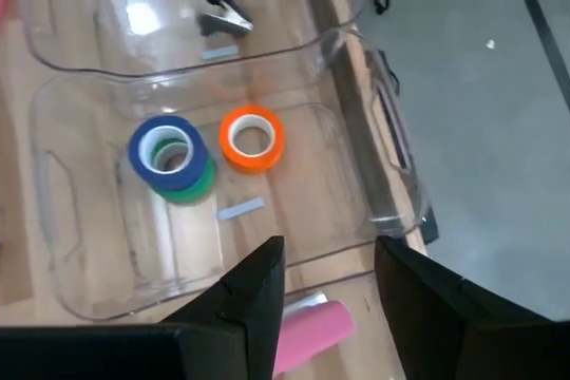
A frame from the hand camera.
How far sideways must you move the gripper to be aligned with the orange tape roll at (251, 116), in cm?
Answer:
Left 5.9 cm
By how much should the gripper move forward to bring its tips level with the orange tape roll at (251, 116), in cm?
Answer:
Approx. 23.7 cm
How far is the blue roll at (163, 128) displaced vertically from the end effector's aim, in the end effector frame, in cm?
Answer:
Up 0.4 cm
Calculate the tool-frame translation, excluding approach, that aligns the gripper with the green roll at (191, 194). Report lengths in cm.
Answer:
Left 11.3 cm; down 5.9 cm
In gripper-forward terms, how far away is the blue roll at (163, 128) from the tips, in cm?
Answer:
Approx. 19.4 cm
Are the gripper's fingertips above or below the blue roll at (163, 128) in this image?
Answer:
Below
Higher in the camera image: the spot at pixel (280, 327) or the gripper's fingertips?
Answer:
The gripper's fingertips
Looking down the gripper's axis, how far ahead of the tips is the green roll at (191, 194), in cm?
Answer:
Approx. 20.0 cm
